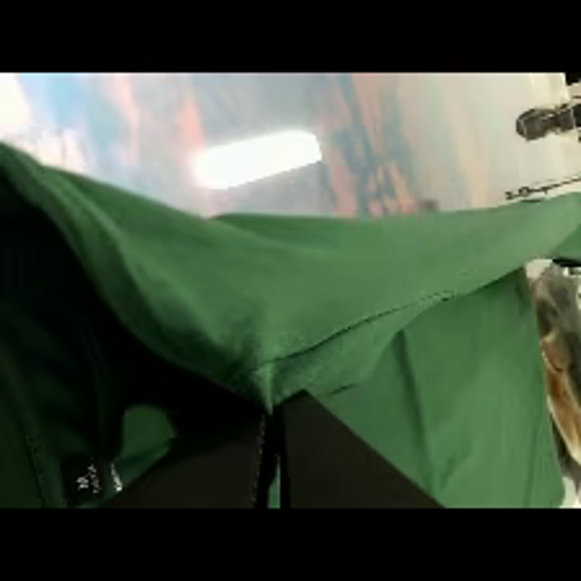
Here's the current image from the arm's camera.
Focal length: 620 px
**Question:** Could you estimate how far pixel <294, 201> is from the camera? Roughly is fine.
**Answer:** 38 centimetres

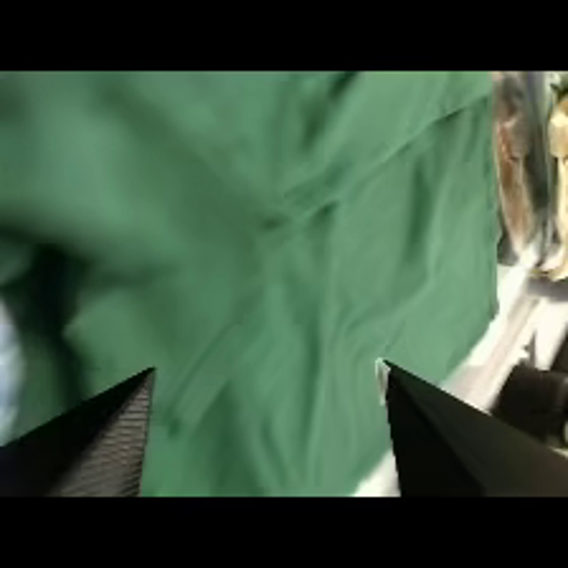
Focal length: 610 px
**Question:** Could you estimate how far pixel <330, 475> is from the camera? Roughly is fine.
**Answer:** 50 centimetres

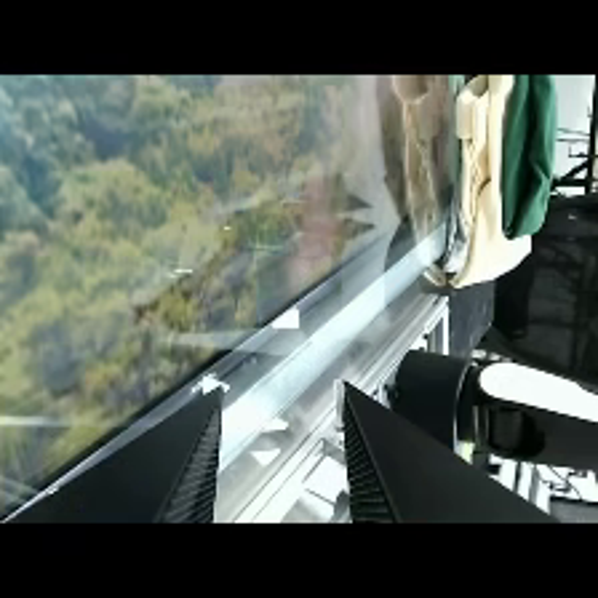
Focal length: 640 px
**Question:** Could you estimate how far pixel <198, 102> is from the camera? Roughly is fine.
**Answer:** 39 centimetres

